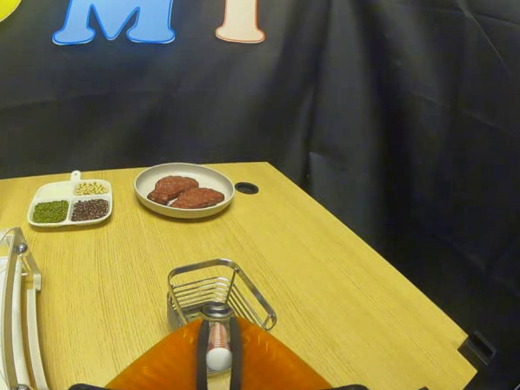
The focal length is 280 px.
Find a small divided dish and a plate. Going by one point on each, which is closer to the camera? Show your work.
Small divided dish: pixel (60, 191), depth ≈ 49.8 cm
Plate: pixel (210, 178), depth ≈ 61.5 cm
Compare the depths: 49.8 < 61.5
Closer to the camera: small divided dish
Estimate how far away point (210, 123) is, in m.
0.876
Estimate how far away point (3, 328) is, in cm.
16.6
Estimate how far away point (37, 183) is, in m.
0.533
